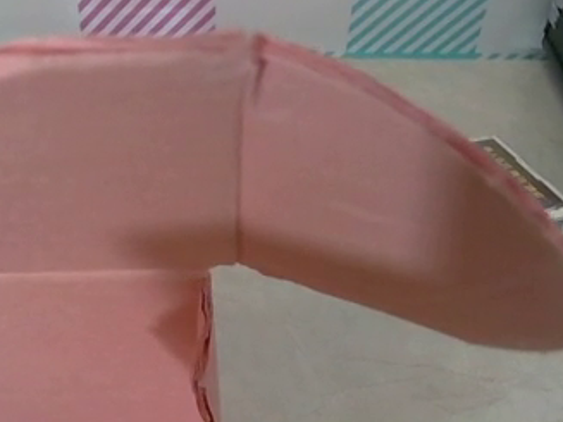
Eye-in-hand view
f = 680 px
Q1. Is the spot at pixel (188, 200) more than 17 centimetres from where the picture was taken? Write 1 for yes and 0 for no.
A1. 0

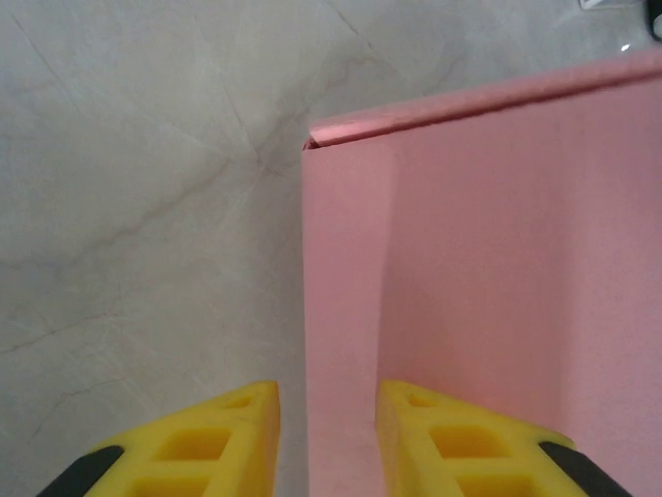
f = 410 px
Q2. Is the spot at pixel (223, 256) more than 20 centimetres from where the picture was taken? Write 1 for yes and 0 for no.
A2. 0

